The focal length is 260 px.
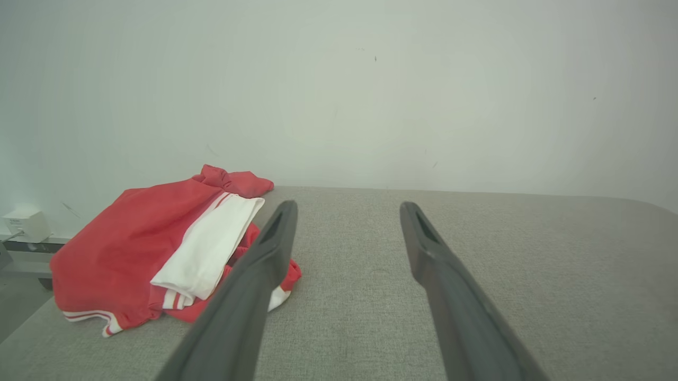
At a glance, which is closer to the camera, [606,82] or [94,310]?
[94,310]

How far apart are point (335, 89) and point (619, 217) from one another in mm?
621

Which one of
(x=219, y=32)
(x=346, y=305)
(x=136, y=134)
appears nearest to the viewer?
(x=346, y=305)

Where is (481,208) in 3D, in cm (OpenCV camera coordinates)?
(25.0, 1.3, 45.3)

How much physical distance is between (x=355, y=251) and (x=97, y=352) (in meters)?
0.269

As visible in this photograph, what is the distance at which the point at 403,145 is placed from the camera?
0.673m

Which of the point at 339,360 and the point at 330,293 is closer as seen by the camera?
the point at 339,360

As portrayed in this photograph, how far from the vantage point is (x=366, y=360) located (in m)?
0.215

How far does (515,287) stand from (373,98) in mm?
497

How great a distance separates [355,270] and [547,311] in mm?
202

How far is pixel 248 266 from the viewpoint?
0.244 ft

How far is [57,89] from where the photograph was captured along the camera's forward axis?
595 millimetres

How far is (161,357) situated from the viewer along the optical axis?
21.3cm

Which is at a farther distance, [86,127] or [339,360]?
[86,127]

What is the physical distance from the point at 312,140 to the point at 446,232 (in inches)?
16.51

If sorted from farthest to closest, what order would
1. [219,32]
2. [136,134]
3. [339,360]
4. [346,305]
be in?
[136,134], [219,32], [346,305], [339,360]

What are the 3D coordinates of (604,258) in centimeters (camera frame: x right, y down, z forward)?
(35.4, 7.7, 33.0)

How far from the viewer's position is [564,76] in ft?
1.989

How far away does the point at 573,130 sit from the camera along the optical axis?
0.664m

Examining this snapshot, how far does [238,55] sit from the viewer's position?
22.73 inches

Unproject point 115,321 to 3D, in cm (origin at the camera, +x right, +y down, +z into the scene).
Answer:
(-20.9, 11.3, 23.0)

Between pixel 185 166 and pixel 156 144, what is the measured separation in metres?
0.087

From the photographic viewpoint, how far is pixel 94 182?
0.706 meters
